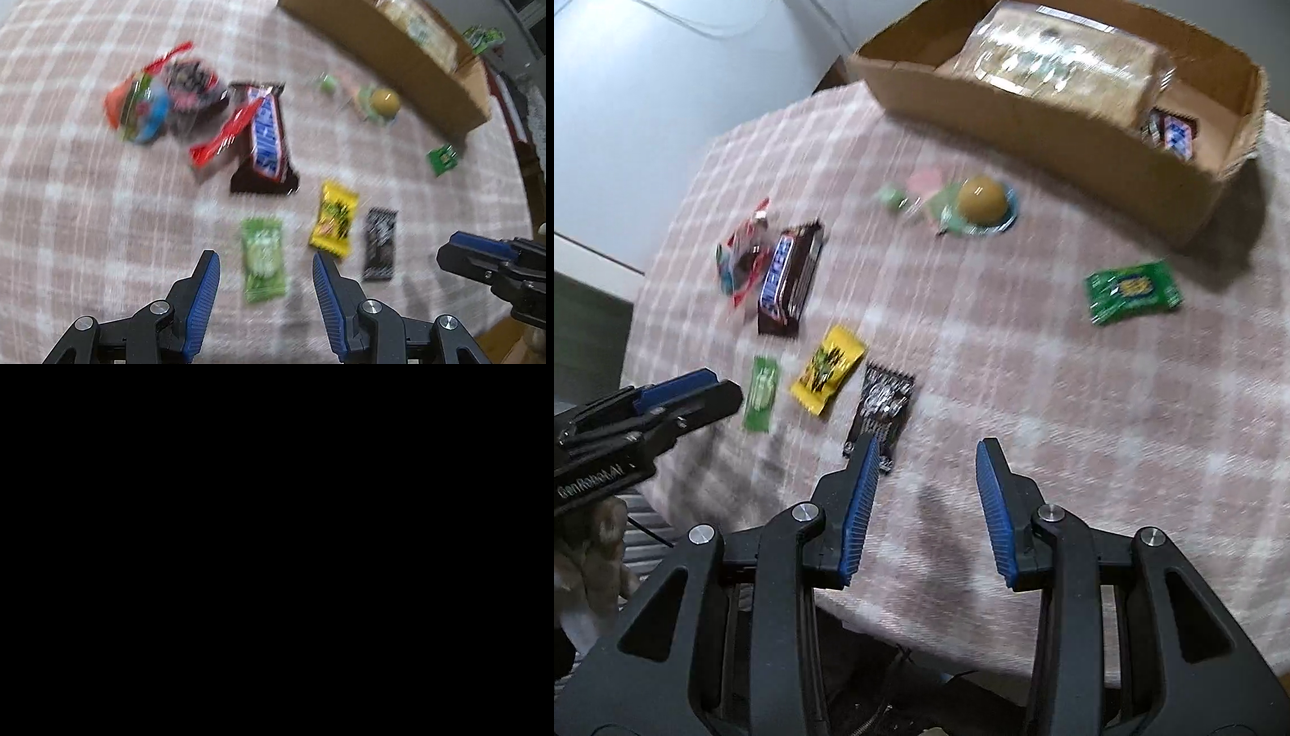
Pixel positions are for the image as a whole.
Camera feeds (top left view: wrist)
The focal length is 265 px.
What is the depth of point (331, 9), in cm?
19.8
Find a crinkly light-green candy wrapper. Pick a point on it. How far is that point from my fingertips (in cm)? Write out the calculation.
Where the fingertips would meet: at (267, 257), depth ≈ 13.1 cm
Crinkly light-green candy wrapper: at (264, 264), depth ≈ 14.7 cm
Ahead = object depth - fingertip depth = 14.7 - 13.1 = 1.6 cm
Right of the fingertips ≈ -0.2 cm
Down from the fingertips ≈ 0.8 cm
Distance = √(ahead² + right² + down²) = √(1.6² + (-0.2)² + 0.8²) = 1.8 cm
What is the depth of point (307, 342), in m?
0.14
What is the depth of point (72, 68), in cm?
14.1
